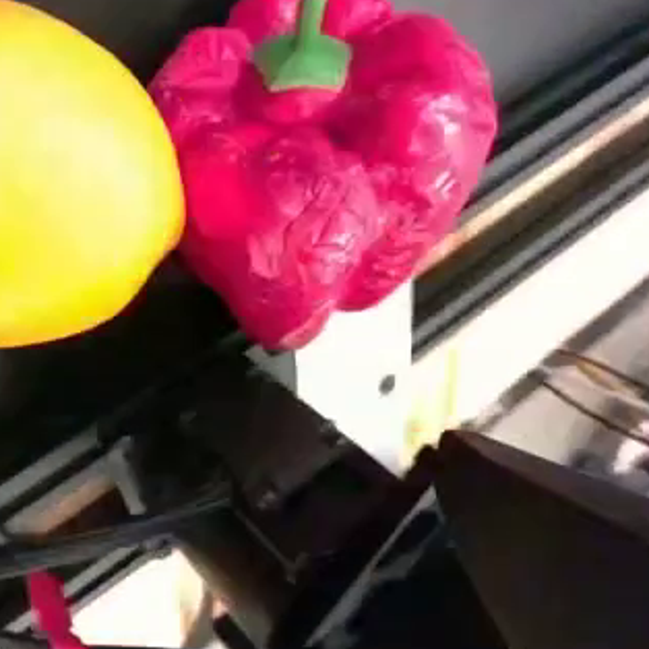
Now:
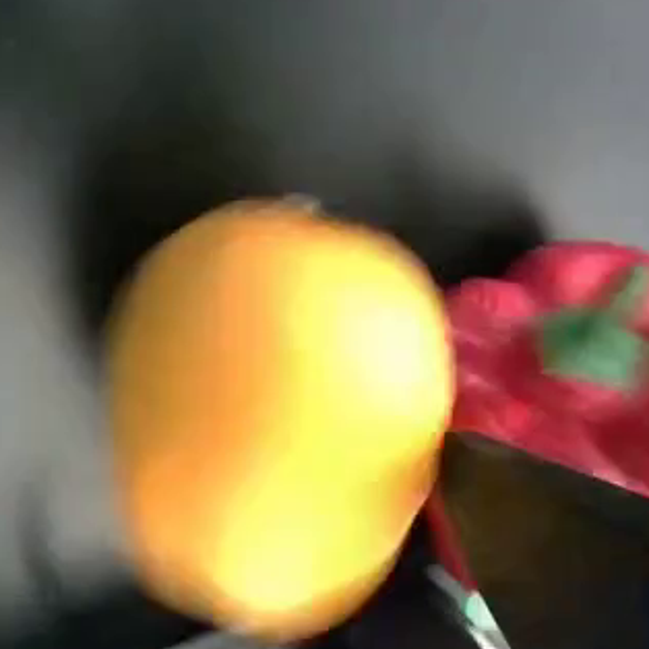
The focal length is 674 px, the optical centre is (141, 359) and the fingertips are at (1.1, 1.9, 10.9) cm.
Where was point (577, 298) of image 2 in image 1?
[288, 21]
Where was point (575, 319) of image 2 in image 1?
[288, 38]
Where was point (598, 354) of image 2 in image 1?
[313, 61]
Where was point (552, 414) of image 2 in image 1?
[283, 126]
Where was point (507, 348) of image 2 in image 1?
[236, 81]
